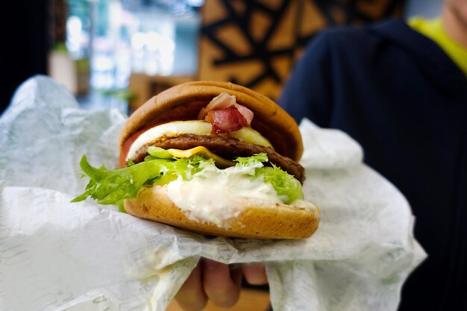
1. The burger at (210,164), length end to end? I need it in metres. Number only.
0.117
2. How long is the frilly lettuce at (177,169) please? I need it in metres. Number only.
0.107
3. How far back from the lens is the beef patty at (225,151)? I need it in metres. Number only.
0.275
